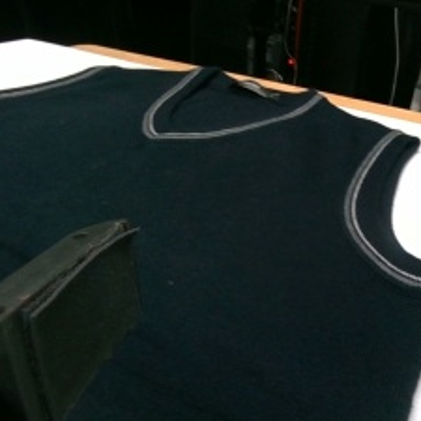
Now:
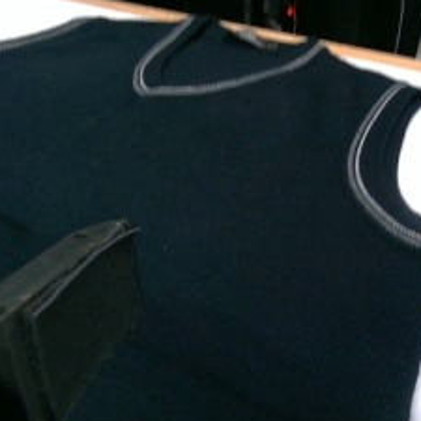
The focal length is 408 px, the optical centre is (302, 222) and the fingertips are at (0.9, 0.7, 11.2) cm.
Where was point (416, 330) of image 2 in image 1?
[409, 366]
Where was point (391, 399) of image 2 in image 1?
out of view
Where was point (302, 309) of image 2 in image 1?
[299, 344]
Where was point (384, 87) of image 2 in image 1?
[379, 135]
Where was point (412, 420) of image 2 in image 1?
out of view
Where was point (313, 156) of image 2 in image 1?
[312, 199]
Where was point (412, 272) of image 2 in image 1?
[405, 310]
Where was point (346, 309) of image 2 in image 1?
[342, 345]
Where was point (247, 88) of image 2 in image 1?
[251, 135]
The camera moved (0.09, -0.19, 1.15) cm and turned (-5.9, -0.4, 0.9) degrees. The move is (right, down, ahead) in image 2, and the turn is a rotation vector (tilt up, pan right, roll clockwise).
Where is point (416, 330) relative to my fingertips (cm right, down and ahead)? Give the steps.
Match in image 1: (409, 366)
Lens distortion: small
Without the rotation = (409, 366) rotated by (5.9, 0.4, -0.9) degrees = (411, 319)
Shift in y = 319 - 330 = -11 px
Pixels from centre = 319 - 222 = 97 px
Depth = (focal length * move down - pixels from centre * move ahead) / shift = (408 * (-0.19) - 97 * 1.15) / (-11) = (-77.52 - 111.55) / (-11) = -189.07 / (-11) = 17.2 cm
Right of the camera = (x - centre x) * depth / focal length = (416 - 302) * 17.2 / 408 = 4.8 cm
Down from the camera = (y - centre y) * depth / focal length = (330 - 222) * 17.2 / 408 = 4.6 cm
Offset = (right, down, depth) - fingertips = (4.8, 4.6, 17.2) - (0.9, 0.7, 11.2) = (3.9, 3.9, 6.0) cm
Would closing now pinch that exact spot? no
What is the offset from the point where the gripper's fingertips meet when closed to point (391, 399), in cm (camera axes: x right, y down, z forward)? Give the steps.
Match in image 1: out of view, so can't triangulate
Depth by eye: about 14.8 cm
Right of the camera = (x - centre x) * depth / focal length = (391 - 302) * 14.8 / 408 = 3.2 cm
Down from the camera = (y - centre y) * depth / focal length = (399 - 222) * 14.8 / 408 = 6.4 cm
Offset = (right, down, depth) - fingertips = (3.2, 6.4, 14.8) - (0.9, 0.7, 11.2) = (2.3, 5.7, 3.6) cm
Would closing now pinch that exact spot? no
